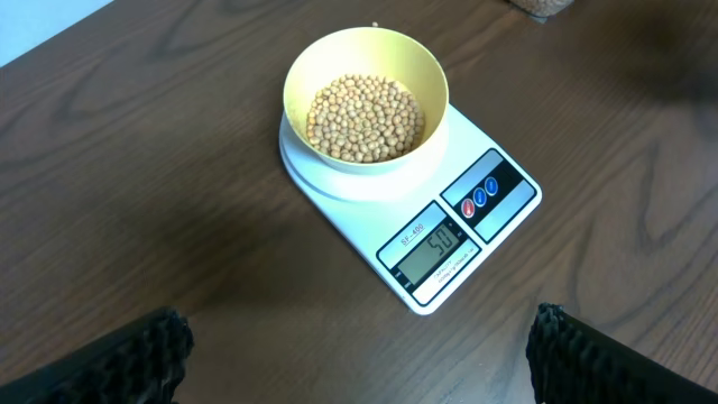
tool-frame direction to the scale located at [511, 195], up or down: down
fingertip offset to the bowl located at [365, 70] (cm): right: 0; up: 4; forward: 26
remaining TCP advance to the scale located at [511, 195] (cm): 20
